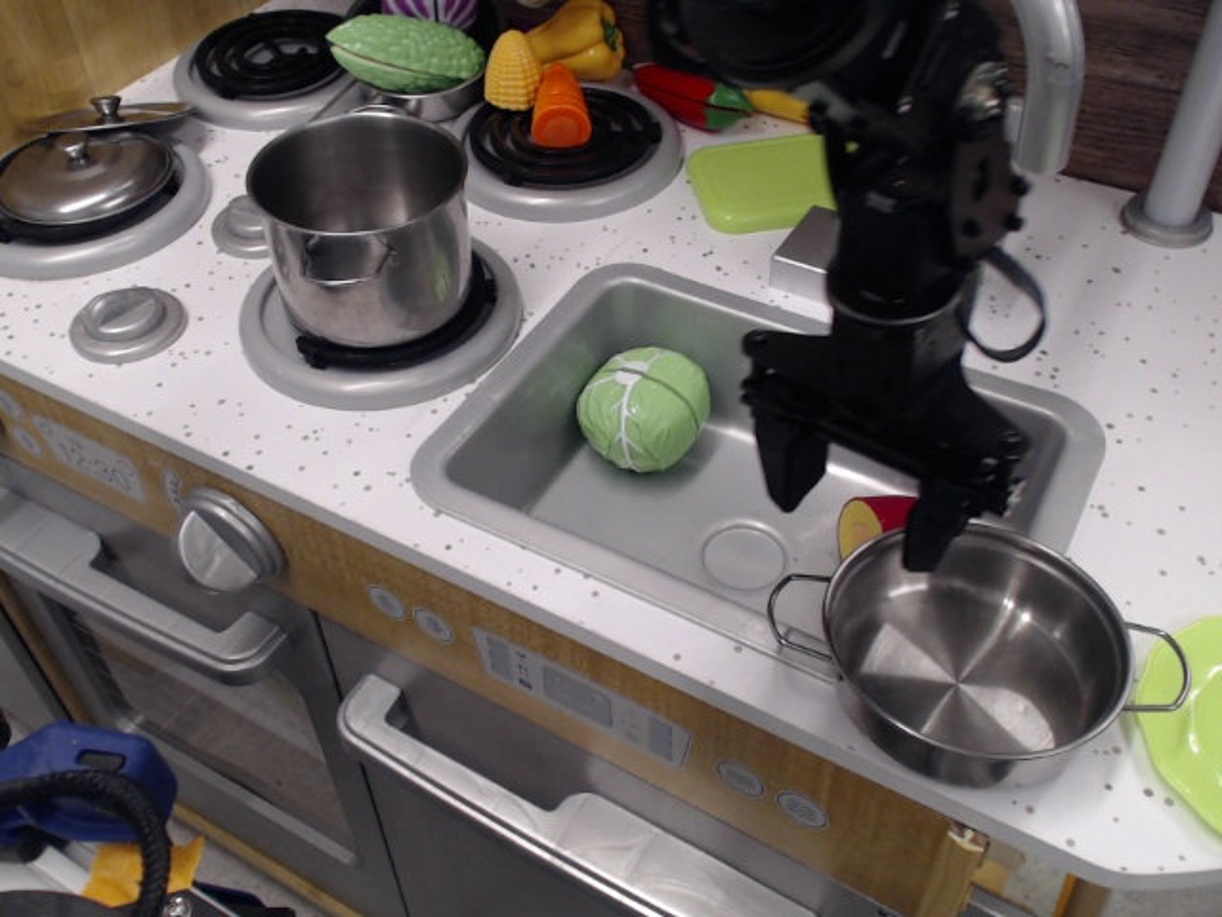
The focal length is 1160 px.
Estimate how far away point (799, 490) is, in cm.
43.5
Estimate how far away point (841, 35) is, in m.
0.228
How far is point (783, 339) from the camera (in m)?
0.403
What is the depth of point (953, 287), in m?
0.344
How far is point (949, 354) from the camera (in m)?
0.381
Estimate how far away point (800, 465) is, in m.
0.426
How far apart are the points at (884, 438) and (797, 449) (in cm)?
3.6
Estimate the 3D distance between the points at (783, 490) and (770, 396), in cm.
4.1
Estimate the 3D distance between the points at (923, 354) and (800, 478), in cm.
8.8
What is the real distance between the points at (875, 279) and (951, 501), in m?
0.080
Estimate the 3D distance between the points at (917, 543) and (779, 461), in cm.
5.6
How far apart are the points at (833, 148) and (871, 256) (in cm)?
3.3
